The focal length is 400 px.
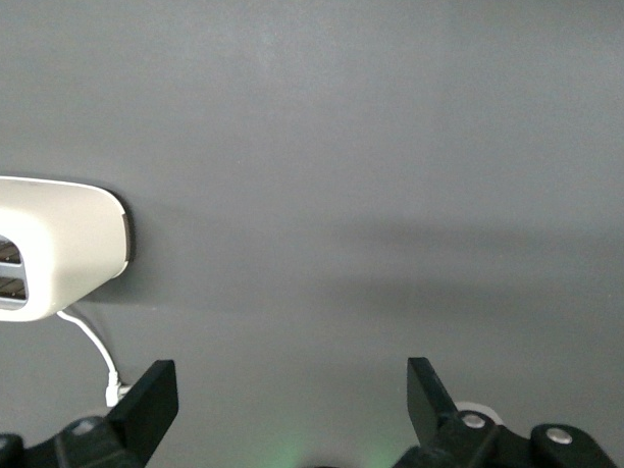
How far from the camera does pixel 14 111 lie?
534 mm

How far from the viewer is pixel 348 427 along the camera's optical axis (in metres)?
0.622

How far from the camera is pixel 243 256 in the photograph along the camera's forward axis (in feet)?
1.835

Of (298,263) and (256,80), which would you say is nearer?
(256,80)

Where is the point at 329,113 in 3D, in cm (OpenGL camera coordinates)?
(2.2, 15.0, -49.4)

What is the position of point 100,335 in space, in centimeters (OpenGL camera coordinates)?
(-33.2, -16.0, -62.1)

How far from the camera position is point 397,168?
0.504 meters

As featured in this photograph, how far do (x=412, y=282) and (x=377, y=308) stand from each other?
61mm

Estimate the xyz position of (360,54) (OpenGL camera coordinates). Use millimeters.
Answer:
(58, 215, -471)

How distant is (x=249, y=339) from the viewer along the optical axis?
0.596 meters

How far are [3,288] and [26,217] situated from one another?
11.2 cm

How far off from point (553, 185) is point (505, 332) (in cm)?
21.3

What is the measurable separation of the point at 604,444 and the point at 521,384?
0.535 feet

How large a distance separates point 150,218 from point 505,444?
53.9cm

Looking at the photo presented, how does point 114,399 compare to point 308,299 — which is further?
point 114,399

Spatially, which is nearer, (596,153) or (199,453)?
(596,153)

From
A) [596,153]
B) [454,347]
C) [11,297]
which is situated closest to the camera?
[11,297]

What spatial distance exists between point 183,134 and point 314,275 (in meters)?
0.259

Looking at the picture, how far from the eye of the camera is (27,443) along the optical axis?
0.699 metres

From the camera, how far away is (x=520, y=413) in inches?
22.99

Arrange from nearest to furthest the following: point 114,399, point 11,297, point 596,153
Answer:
point 11,297
point 596,153
point 114,399

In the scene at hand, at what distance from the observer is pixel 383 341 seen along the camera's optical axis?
1.880 feet

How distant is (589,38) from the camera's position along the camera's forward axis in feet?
1.446
